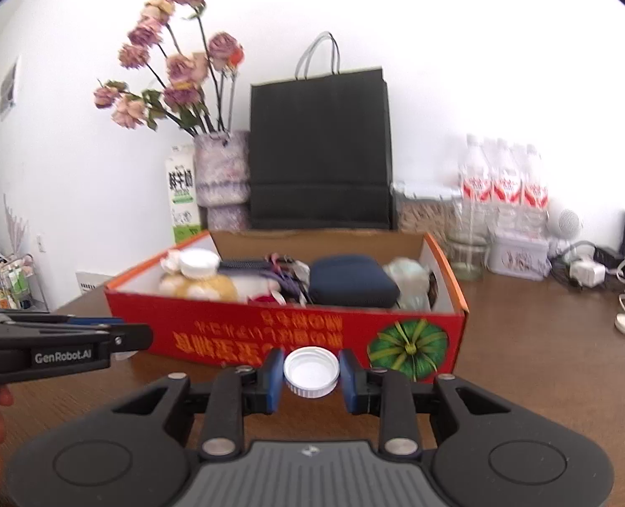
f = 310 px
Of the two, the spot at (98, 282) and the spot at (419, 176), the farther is the spot at (98, 282).
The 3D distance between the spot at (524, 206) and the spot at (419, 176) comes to 8.4 inches.
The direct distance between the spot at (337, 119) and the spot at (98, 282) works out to 42.1 inches.
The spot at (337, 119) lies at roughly 18.9 inches from the camera.
